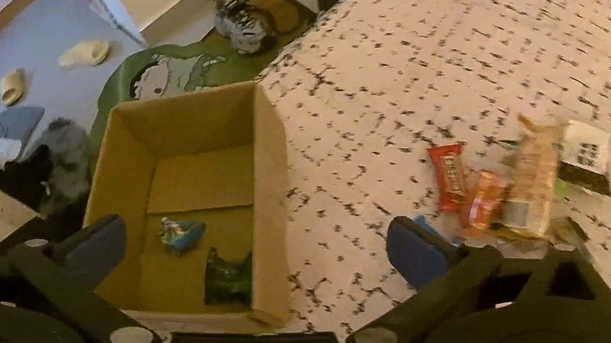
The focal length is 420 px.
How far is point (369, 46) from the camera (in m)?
0.468
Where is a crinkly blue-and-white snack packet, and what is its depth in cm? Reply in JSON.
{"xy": [181, 232], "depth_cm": 37.5}
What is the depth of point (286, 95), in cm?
46.3
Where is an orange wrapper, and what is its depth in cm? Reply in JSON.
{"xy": [484, 205], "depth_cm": 27.8}
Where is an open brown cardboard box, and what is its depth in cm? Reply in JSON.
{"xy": [271, 140], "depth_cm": 35.4}
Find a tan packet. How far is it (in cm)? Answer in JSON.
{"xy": [532, 182], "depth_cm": 25.5}
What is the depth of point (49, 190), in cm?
113.0
